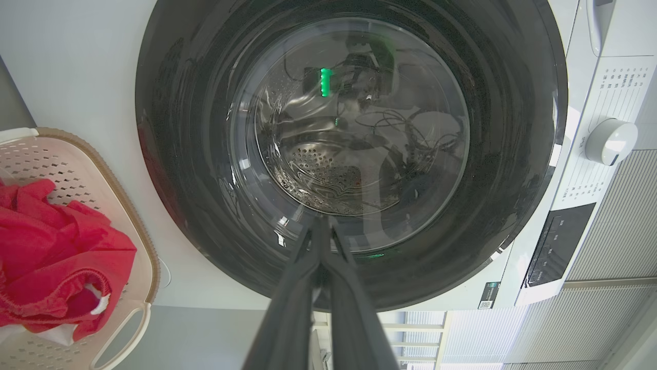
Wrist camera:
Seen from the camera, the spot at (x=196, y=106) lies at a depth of 10.2 inches.
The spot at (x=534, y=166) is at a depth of 9.8 inches.
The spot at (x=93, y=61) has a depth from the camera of 10.8 inches.
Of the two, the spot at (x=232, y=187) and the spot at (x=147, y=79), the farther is the spot at (x=232, y=187).
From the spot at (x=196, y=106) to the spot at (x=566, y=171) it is 16.4 inches.
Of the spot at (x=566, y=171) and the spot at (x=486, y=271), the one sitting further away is the spot at (x=486, y=271).
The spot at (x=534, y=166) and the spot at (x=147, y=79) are 15.6 inches apart.
